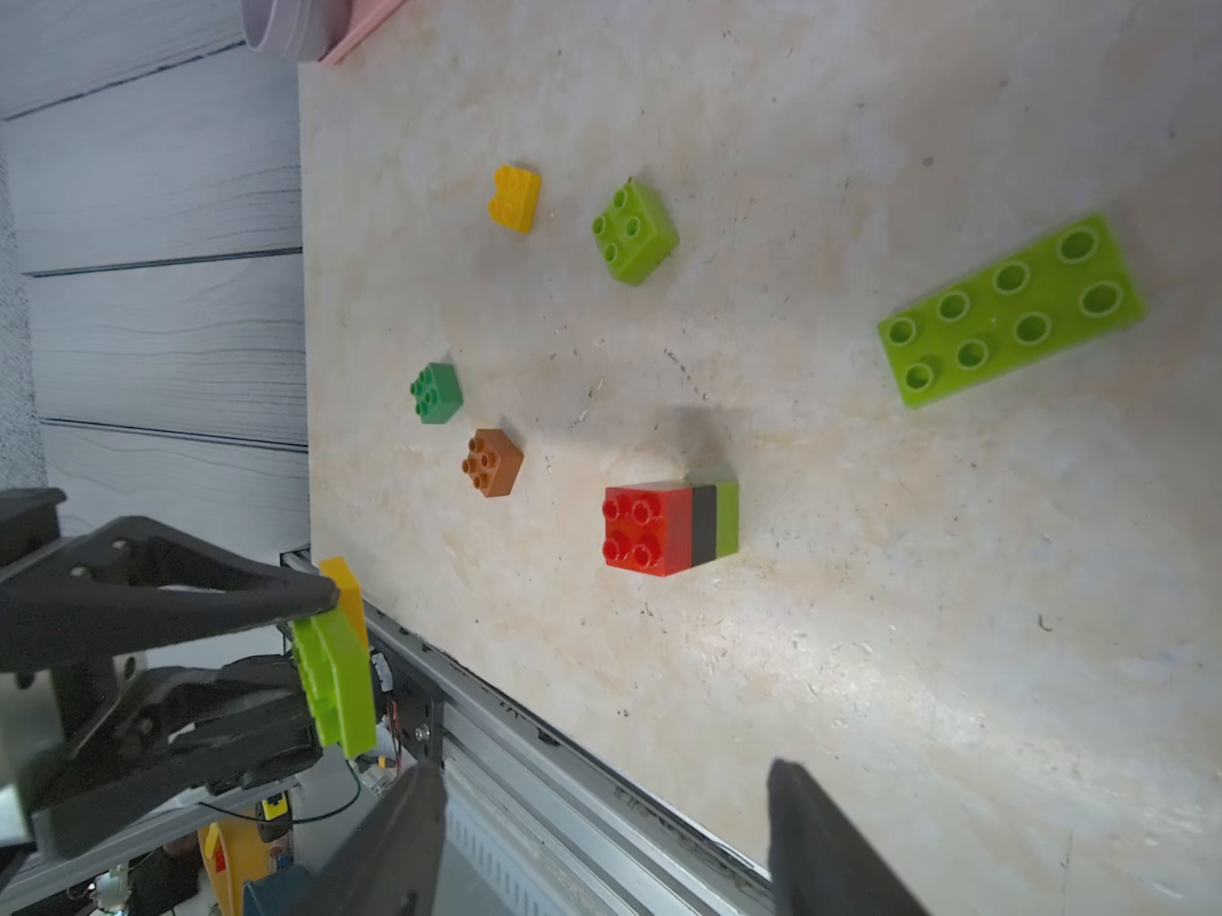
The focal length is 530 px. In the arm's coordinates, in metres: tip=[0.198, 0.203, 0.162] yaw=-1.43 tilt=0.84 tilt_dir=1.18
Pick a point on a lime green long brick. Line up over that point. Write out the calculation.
Lime green long brick: at (332, 659)
Going straight down, the gripper lands at: (881, 595)
Error right in the image ≈ -0.095 m
Error up in the image ≈ -0.004 m
Image right, in the arm's axes = (cos(yaw), sin(yaw)) = (cos(-1.43), sin(-1.43)) = (0.140, -0.990)
Image up, in the arm's axes = (-sin(yaw), cos(yaw)) = (0.990, 0.140)
Move = error right · image right + error up · image up = -0.095 · (0.140, -0.990) + (-0.004) · (0.990, 0.140) = (-0.017, 0.093) m
Target = tip + move = (0.198, 0.203) + (-0.017, 0.093) = (0.181, 0.296) m
Distance to move = √((-0.017)² + 0.093²) = 0.095 m
Lined up to begin with (within 0.02 m)? 0.095 ≥ 0.02, so no
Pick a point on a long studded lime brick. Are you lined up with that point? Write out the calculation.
Long studded lime brick: at (1058, 295)
Going straight down, the gripper lands at: (881, 595)
Error right in the image ≈ 0.048 m
Error up in the image ≈ 0.096 m
Image right, in the arm's axes = (cos(yaw), sin(yaw)) = (cos(-1.43), sin(-1.43)) = (0.140, -0.990)
Image up, in the arm's axes = (-sin(yaw), cos(yaw)) = (0.990, 0.140)
Move = error right · image right + error up · image up = 0.048 · (0.140, -0.990) + 0.096 · (0.990, 0.140) = (0.102, -0.034) m
Target = tip + move = (0.198, 0.203) + (0.102, -0.034) = (0.300, 0.169) m
Distance to move = √(0.102² + (-0.034)²) = 0.108 m
Lined up (within 0.02 m)? 0.108 ≥ 0.02, so no
